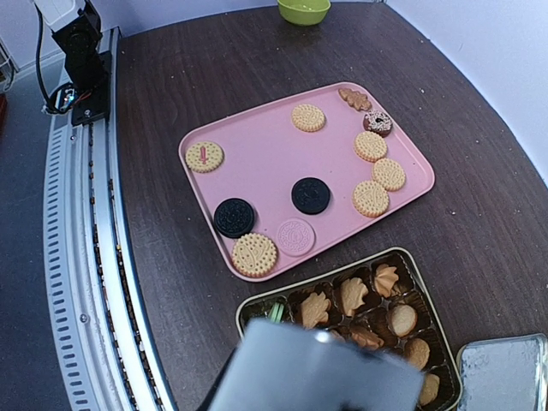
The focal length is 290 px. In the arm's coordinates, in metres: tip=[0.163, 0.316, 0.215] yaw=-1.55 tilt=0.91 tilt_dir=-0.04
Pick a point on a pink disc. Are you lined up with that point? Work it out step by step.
Pink disc: at (295, 237)
Spot straight below the gripper: (268, 352)
Error right in the image ≈ 0.031 m
Error up in the image ≈ 0.124 m
Image right, in the arm's axes = (cos(yaw), sin(yaw)) = (cos(-1.55), sin(-1.55)) = (0.021, -1.000)
Image up, in the arm's axes = (-sin(yaw), cos(yaw)) = (1.000, 0.021)
Move = error right × image right + error up × image up = 0.031 × (0.021, -1.000) + 0.124 × (1.000, 0.021) = (0.125, -0.028) m
New position = tip + move = (0.163, 0.316) + (0.125, -0.028) = (0.288, 0.288) m
Length of the move = √(0.125² + (-0.028)²) = 0.128 m
Lined up (within 0.02 m)? 0.128 ≥ 0.02, so no
